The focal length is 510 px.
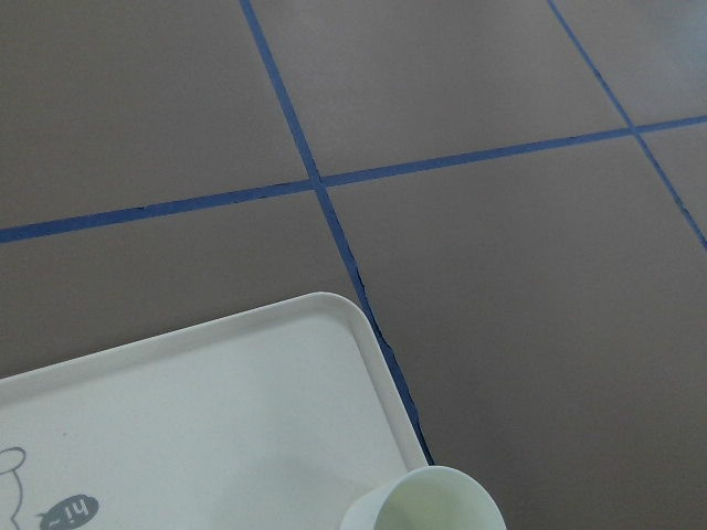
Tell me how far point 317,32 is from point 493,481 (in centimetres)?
41.5

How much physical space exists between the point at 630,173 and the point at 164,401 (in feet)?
1.677

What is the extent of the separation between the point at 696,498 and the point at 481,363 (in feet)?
0.690

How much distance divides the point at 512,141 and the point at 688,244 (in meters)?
0.219

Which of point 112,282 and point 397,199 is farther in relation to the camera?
point 397,199

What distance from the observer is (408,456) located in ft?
1.131

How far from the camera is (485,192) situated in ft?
1.548

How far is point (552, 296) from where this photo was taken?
0.447m

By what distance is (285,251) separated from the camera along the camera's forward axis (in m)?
0.382

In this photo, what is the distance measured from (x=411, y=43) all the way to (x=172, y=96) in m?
0.251

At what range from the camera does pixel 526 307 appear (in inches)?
17.04

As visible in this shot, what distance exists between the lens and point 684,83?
0.668m

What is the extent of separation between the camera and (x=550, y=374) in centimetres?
41.3

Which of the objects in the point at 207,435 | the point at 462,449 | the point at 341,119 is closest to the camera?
the point at 207,435

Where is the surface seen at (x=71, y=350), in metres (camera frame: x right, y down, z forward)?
(-0.170, 0.050, 0.309)

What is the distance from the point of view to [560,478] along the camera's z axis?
379 millimetres

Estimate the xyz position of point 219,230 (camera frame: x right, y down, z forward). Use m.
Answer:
(-0.097, -0.027, 0.371)

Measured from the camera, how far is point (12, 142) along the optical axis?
34.9 centimetres

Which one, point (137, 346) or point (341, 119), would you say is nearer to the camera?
point (137, 346)

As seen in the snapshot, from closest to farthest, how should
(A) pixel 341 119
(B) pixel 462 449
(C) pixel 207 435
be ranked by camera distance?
(C) pixel 207 435
(B) pixel 462 449
(A) pixel 341 119

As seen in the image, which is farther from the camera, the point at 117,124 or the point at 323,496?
the point at 117,124

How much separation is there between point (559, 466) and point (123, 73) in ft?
1.469

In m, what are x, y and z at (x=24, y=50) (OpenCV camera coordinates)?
(-0.245, -0.162, 0.380)
